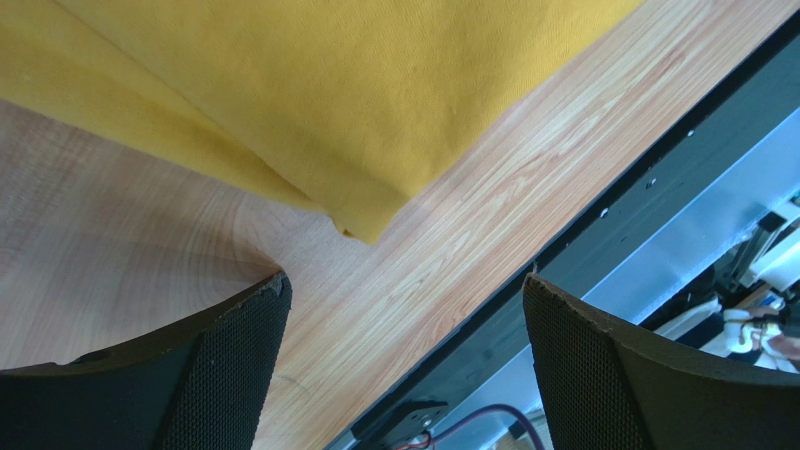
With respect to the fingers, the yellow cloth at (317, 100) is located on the left.
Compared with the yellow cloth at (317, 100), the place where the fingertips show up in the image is lower.
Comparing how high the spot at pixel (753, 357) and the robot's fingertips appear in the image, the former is lower.
